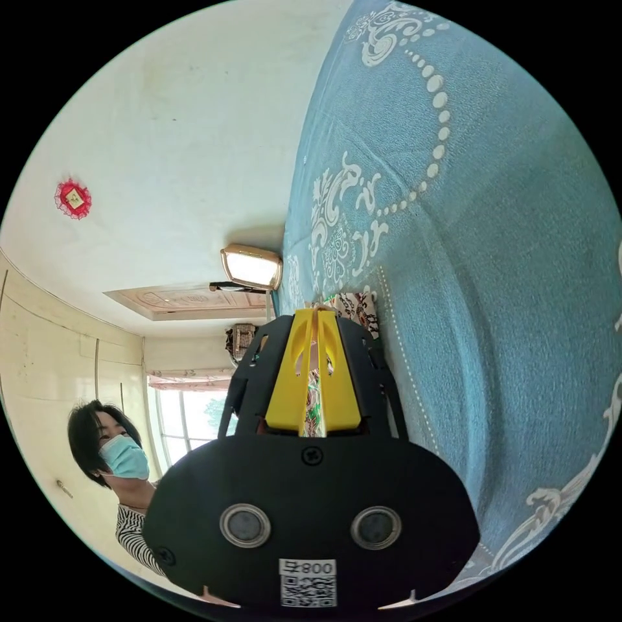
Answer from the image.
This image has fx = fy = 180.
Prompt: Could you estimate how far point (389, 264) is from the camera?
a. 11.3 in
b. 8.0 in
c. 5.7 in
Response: c

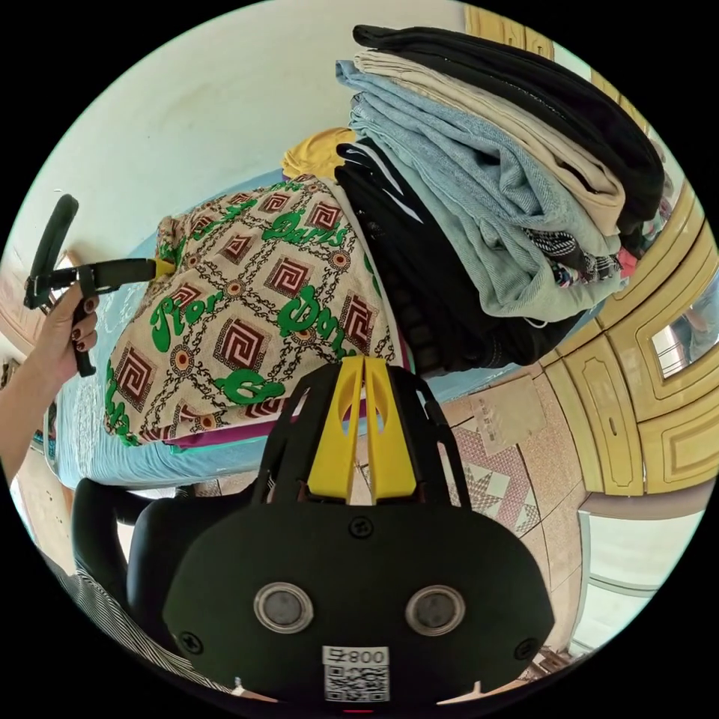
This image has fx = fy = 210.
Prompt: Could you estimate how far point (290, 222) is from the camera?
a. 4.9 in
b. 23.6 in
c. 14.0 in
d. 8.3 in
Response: d

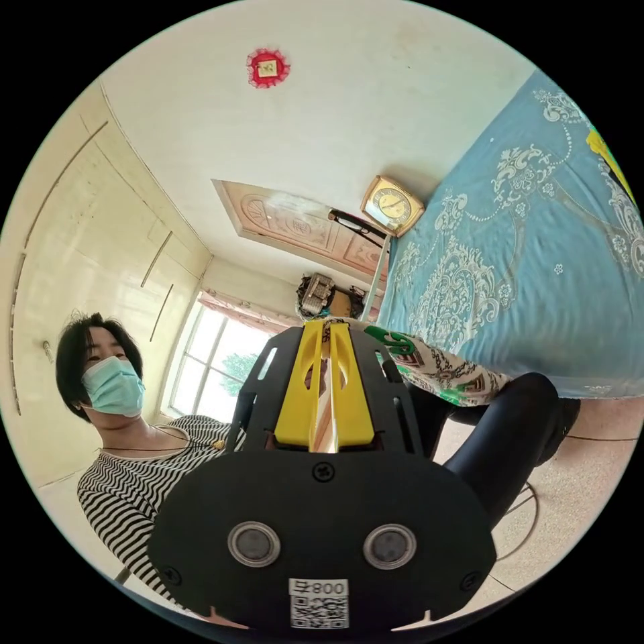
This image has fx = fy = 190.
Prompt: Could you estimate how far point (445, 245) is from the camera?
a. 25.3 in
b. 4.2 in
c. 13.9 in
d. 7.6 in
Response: a

